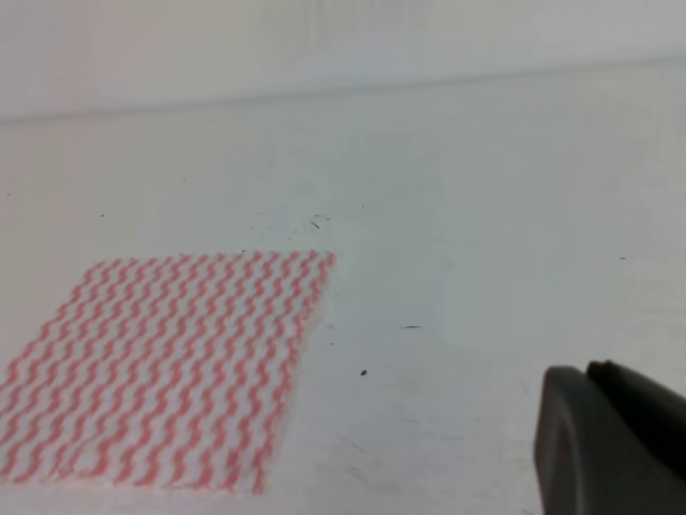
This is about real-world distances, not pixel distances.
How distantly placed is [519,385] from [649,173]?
0.829 feet

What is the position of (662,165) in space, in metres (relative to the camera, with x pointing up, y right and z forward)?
(0.085, 0.253, 0.503)

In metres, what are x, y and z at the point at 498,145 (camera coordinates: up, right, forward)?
(0.116, 0.148, 0.579)

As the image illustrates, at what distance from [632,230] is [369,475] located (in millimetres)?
260

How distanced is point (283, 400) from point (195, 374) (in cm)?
6.1

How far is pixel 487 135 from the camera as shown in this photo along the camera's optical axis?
1.964ft

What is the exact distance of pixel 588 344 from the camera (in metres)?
0.355

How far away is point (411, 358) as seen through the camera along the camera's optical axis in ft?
1.198

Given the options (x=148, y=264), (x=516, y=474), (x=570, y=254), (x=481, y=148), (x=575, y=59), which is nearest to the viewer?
(x=516, y=474)

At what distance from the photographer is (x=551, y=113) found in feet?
2.024

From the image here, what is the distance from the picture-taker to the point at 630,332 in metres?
0.360

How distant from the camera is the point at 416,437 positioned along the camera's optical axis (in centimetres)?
31.8

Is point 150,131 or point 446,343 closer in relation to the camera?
point 446,343

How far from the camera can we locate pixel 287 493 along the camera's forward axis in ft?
0.986

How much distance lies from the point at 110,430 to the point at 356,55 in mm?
531

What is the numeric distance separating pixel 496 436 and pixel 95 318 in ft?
0.915

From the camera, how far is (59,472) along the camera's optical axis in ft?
1.088

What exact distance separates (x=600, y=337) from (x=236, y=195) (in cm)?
33.3

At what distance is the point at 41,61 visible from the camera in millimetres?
779

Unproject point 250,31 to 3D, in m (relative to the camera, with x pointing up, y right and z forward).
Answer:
(0.274, -0.091, 0.734)

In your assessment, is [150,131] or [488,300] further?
[150,131]

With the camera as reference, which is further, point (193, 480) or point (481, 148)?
point (481, 148)

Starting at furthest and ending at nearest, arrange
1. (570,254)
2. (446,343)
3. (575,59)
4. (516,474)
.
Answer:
1. (575,59)
2. (570,254)
3. (446,343)
4. (516,474)
